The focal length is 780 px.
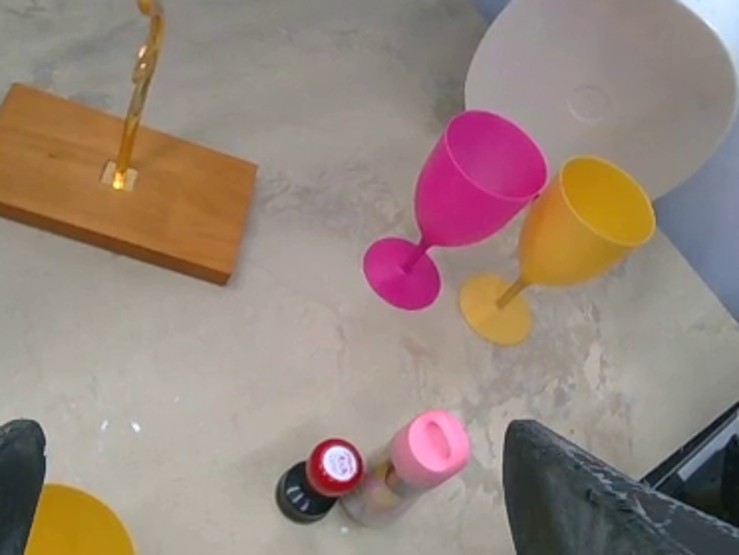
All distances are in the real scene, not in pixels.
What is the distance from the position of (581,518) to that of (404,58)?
81.0cm

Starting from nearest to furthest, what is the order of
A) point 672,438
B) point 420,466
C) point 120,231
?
point 420,466, point 120,231, point 672,438

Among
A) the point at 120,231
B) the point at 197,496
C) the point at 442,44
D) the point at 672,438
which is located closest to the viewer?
the point at 197,496

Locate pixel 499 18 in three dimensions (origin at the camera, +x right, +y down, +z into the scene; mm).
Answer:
(114, -229, 703)

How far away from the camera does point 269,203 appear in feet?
2.24

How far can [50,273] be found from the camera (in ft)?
1.85

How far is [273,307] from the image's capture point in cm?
62.6

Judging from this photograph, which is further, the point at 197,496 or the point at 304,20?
the point at 304,20

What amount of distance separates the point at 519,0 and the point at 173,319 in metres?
0.40

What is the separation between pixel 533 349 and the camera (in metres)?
0.72

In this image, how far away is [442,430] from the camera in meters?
0.47

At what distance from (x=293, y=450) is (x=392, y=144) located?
350mm

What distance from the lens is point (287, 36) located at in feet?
2.66

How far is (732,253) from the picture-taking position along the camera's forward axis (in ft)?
2.85

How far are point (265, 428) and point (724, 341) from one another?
0.52m

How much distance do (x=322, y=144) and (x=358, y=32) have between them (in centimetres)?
18.6

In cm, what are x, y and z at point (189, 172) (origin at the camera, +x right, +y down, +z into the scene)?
(-15.0, -8.7, 63.9)

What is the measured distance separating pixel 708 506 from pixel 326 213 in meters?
0.40

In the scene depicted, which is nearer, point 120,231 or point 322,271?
point 120,231

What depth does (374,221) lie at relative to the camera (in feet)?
2.37

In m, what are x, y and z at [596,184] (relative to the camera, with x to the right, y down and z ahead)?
(0.178, -0.073, 0.623)

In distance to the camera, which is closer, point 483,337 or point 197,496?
point 197,496

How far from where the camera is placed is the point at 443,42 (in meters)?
0.92
